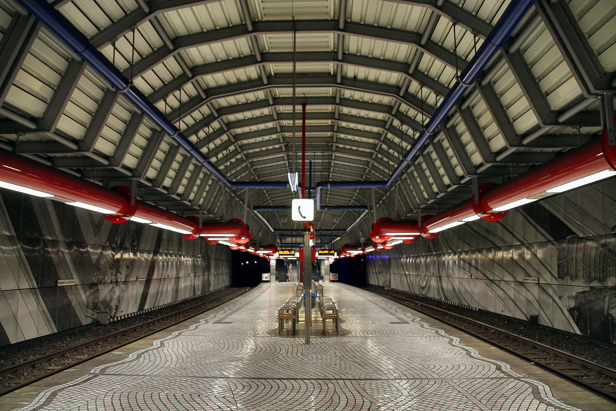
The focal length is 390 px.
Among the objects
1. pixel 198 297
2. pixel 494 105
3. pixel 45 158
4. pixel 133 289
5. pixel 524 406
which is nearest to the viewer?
pixel 524 406

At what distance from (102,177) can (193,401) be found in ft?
26.3

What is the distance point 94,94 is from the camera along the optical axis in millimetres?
8477

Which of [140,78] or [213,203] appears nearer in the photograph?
[140,78]

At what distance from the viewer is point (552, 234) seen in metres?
11.3

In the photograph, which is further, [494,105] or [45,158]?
[45,158]

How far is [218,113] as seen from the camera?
43.9ft

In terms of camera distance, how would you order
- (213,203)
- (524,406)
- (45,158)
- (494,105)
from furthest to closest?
(213,203), (45,158), (494,105), (524,406)

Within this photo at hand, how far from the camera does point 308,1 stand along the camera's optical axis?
28.3ft

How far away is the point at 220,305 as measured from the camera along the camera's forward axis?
20.9 metres

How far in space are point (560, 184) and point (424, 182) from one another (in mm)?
8843

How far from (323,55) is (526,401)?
878 cm

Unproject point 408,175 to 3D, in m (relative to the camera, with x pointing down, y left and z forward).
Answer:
(-1.26, -4.25, 16.69)

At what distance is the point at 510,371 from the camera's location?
7469 mm

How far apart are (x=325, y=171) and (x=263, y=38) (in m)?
12.2

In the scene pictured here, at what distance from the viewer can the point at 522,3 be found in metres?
5.04

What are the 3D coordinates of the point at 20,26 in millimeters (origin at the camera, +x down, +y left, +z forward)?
(-2685, 4301, 5898)

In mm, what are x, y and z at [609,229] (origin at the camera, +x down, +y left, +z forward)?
(549, -6942, 9070)

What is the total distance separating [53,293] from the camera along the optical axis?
11195 millimetres

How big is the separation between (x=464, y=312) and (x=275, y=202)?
1668 centimetres

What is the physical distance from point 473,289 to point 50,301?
15.8 m

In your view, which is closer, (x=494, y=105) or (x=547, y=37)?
(x=547, y=37)

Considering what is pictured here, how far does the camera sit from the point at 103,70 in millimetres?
6676
